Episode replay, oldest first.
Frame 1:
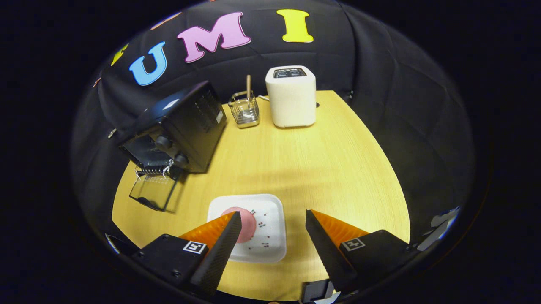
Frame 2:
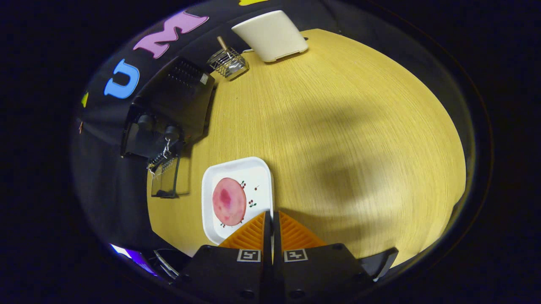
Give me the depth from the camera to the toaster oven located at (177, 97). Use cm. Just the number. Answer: 20.6
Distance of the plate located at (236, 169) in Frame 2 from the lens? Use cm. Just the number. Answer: 20.4
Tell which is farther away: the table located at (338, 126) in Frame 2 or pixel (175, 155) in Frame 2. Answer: pixel (175, 155) in Frame 2
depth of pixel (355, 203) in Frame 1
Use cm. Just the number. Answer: 22.3
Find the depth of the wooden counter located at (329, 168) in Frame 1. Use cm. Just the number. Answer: 28.6
